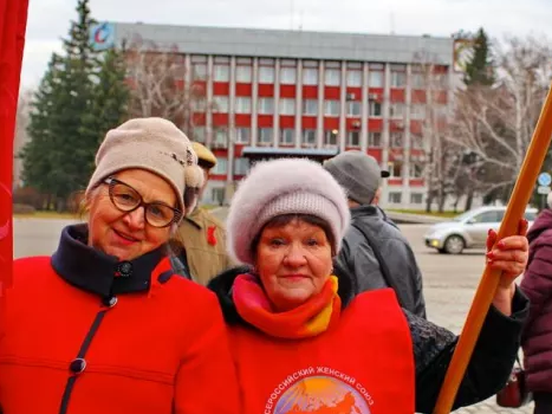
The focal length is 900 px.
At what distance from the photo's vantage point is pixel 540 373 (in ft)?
17.4

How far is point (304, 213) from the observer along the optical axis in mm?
2328

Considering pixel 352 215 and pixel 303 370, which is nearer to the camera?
pixel 303 370

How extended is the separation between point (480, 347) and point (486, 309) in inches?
5.3

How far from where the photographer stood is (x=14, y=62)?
208 cm

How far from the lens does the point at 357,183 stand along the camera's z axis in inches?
173

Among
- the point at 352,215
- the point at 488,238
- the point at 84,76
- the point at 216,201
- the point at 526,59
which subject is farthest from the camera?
the point at 216,201

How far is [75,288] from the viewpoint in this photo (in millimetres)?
2186

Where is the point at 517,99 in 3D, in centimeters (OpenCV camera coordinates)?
(1373, -611, 5014)

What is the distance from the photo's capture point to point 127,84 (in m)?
62.0

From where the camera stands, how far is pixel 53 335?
83.0 inches

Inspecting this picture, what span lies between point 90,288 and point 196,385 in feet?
1.12

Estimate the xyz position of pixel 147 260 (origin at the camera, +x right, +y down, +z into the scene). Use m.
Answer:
(-0.31, 0.13, 2.19)

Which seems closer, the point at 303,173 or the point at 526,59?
the point at 303,173

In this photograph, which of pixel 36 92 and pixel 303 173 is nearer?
pixel 303 173

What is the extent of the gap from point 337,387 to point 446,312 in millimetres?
11766

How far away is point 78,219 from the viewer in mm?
2578

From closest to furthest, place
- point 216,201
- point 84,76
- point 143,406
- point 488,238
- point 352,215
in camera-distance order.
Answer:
point 143,406 < point 488,238 < point 352,215 < point 84,76 < point 216,201

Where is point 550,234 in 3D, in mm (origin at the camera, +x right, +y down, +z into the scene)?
(1706, 173, 5450)

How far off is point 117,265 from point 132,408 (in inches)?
13.3

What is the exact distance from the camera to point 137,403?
2066 millimetres

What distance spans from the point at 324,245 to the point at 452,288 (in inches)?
605

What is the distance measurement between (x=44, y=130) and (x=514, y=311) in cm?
6239
